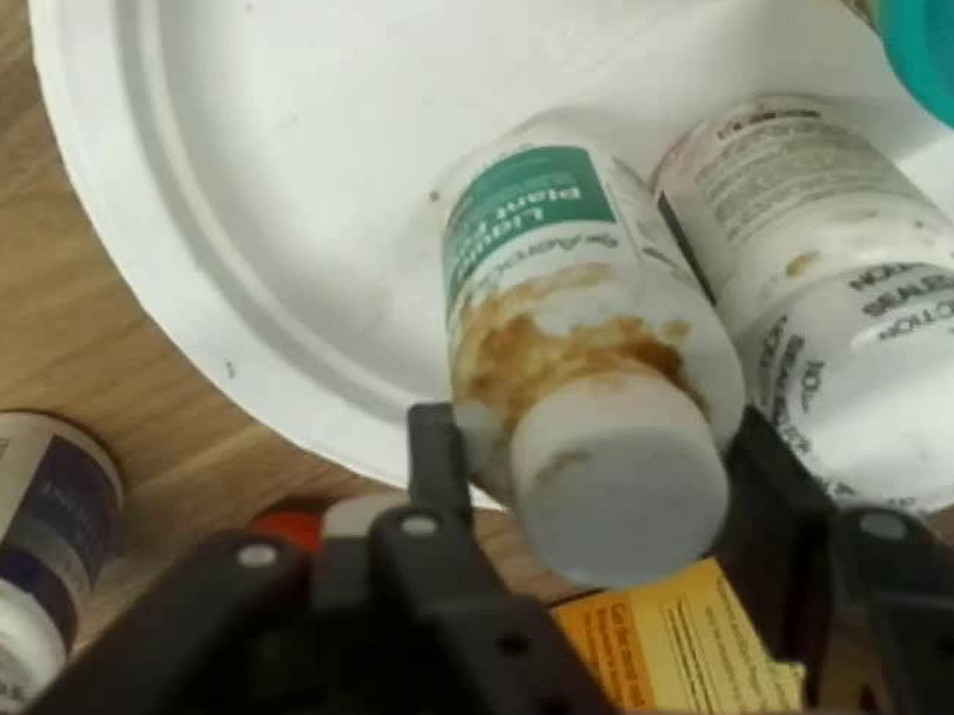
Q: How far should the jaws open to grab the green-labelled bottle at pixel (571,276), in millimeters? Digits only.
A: 41
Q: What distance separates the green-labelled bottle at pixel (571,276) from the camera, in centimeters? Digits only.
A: 15.8
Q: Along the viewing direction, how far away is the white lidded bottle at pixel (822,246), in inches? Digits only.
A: 6.5
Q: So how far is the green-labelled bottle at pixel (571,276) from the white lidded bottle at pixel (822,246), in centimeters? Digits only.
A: 4.1
